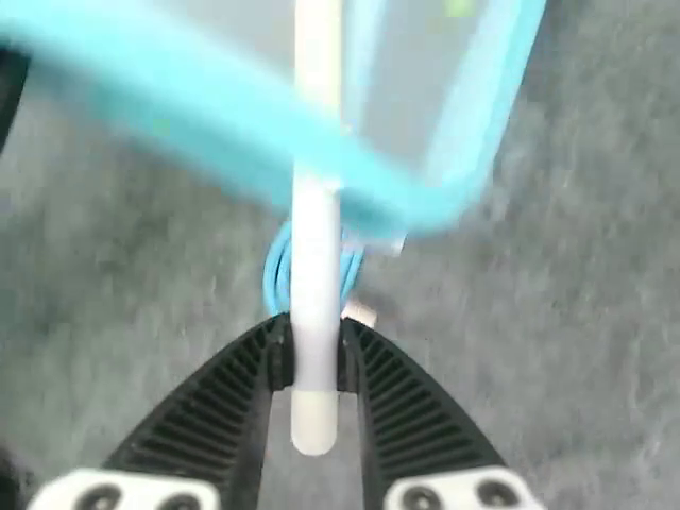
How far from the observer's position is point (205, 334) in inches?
9.27

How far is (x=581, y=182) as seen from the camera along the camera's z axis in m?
0.22

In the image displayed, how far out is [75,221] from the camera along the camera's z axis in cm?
21.8

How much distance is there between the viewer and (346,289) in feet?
0.75

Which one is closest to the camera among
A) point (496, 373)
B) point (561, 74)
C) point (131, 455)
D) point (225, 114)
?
point (131, 455)

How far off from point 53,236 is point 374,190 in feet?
0.56

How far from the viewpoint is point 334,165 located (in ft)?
0.40

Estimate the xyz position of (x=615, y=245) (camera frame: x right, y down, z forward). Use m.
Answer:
(0.128, -0.005, 0.233)

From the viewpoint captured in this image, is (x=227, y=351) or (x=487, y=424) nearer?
(x=227, y=351)

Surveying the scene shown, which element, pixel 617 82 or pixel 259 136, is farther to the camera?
pixel 617 82

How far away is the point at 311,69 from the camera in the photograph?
0.12 m

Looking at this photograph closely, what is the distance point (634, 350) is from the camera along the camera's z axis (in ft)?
0.81

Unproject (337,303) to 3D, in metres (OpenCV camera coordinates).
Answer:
(-0.004, 0.013, 0.130)

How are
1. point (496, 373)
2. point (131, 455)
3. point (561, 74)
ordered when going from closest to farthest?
point (131, 455)
point (561, 74)
point (496, 373)

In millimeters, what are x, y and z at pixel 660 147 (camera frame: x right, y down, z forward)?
(143, -50, 222)

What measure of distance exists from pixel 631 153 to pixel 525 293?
8.0cm

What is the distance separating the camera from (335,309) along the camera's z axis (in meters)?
0.13

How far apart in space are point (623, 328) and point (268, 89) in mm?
217

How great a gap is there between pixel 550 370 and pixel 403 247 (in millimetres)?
102

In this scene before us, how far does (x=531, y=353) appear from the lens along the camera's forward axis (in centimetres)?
24.4

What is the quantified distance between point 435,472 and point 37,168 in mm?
212

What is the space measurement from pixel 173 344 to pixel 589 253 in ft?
0.68

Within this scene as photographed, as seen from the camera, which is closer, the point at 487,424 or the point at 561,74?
the point at 561,74
